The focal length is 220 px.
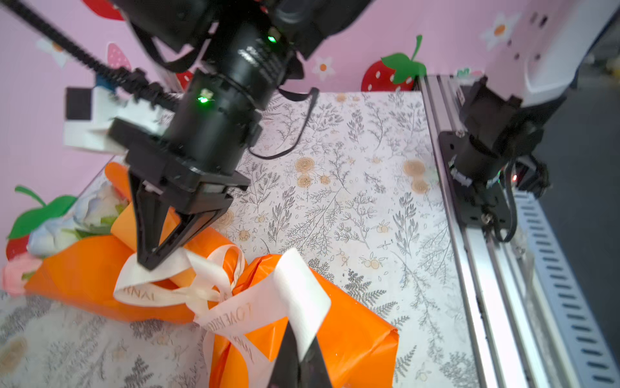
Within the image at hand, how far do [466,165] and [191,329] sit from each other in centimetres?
46.4

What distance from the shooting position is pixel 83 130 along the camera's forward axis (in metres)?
0.170

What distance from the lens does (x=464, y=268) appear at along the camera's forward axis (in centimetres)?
29.5

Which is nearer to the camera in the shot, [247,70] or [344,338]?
[247,70]

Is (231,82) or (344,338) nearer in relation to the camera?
(231,82)

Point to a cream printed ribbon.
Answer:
[234, 312]

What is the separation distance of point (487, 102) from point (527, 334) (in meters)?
0.260

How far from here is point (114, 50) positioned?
0.539 metres

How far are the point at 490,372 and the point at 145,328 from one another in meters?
0.430

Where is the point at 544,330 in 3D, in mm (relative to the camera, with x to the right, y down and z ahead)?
(282, 136, 249)

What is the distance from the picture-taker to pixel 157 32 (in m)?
0.127

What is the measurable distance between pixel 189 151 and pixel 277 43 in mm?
95

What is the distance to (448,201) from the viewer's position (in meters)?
0.352

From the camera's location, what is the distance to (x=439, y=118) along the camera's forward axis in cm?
45.8

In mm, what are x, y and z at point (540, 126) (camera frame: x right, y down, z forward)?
(281, -84, 253)

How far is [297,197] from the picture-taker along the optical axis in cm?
39.2

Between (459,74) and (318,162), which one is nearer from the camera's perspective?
(318,162)

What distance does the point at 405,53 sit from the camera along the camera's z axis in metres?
0.518
